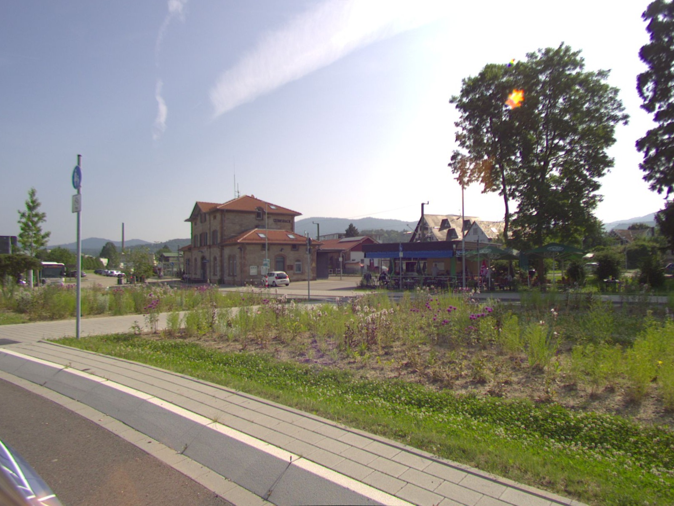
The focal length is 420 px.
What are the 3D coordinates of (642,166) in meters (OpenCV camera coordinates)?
(23.66, -6.53, 32.06)

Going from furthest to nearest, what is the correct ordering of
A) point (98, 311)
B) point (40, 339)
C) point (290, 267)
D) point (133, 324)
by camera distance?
point (290, 267) > point (98, 311) > point (133, 324) > point (40, 339)

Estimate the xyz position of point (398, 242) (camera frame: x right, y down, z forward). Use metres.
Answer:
(4.14, -0.71, 27.96)

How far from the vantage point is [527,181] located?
27.2 m

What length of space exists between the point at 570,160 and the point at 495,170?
6.84m

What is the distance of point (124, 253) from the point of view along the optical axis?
2431cm

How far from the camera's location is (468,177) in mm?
32935

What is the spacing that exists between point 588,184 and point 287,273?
31131mm

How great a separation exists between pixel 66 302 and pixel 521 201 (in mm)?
25145

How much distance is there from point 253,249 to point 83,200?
38.0 metres

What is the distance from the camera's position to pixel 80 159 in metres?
7.63

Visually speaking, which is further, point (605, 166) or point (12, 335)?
point (605, 166)

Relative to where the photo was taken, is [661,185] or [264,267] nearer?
[661,185]

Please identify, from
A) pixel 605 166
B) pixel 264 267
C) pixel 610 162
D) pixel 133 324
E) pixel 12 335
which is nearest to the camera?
pixel 12 335

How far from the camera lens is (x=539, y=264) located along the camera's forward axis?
30527 millimetres

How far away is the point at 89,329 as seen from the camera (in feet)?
31.5

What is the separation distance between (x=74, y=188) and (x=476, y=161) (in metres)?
30.7

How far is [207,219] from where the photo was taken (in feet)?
175

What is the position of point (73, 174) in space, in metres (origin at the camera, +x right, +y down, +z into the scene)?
(-4.67, -1.35, 7.57)

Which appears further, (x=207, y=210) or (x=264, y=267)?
(x=207, y=210)

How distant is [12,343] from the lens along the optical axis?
7.60m

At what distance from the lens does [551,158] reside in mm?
30770

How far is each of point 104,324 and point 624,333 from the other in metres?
11.8
